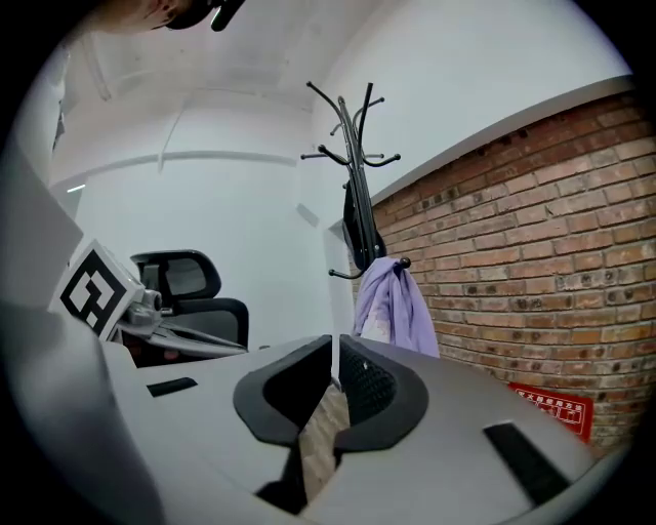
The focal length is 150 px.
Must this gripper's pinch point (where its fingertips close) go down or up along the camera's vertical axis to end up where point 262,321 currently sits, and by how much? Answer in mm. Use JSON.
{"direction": "down", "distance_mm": 397}

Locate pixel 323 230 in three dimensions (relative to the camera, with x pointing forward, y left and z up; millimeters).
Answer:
(1244, 81, 246)

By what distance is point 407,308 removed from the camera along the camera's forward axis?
290 mm

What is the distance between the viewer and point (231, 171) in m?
1.06

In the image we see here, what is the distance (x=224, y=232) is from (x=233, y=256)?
0.654 feet

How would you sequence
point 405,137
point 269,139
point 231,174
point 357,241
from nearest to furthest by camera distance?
point 357,241 → point 405,137 → point 231,174 → point 269,139

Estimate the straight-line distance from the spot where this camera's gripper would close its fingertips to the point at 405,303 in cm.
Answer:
24.3

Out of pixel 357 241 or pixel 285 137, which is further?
pixel 285 137

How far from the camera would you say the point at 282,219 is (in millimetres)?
1218

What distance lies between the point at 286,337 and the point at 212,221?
104.4 cm

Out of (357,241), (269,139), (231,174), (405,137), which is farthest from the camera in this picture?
(269,139)

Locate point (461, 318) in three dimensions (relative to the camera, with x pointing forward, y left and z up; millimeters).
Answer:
(516, -539, -244)

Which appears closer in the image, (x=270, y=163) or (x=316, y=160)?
(x=270, y=163)

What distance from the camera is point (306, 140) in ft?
4.52

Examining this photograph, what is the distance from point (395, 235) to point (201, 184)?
1.49m

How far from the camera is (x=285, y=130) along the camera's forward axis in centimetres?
128.5

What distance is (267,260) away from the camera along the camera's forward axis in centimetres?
112.3

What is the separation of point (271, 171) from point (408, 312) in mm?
1472

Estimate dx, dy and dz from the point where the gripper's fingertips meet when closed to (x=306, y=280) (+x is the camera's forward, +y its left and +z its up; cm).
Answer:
(112.9, 20.7, -11.1)

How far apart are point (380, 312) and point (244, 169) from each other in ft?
4.86

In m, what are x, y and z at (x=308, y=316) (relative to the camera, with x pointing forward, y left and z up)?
(1.187, 0.203, -0.450)

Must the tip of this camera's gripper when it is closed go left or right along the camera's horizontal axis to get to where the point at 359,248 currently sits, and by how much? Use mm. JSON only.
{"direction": "right", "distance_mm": 79}

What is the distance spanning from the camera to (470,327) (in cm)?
47.5

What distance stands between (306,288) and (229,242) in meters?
0.70

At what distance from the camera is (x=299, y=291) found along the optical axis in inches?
47.06

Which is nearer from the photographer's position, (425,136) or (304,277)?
(425,136)

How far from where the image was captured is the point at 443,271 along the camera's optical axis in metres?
0.60
